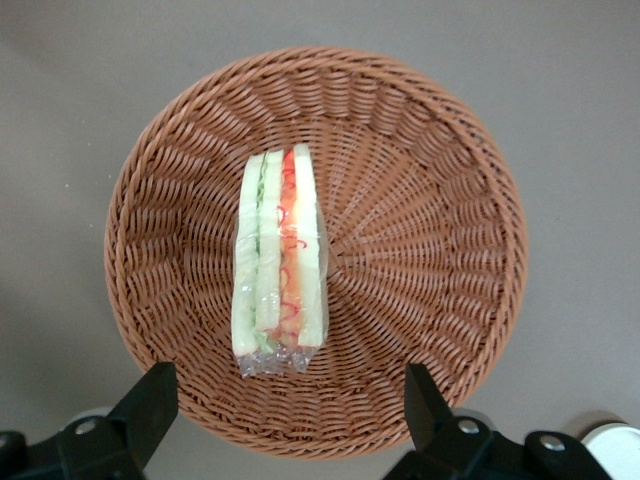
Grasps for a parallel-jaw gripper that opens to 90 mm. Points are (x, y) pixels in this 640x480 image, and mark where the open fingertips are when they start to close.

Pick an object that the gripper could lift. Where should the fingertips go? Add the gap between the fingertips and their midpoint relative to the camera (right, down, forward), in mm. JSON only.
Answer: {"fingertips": [[222, 289], [336, 297]], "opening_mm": 66, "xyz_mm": [-25, 28, 223]}

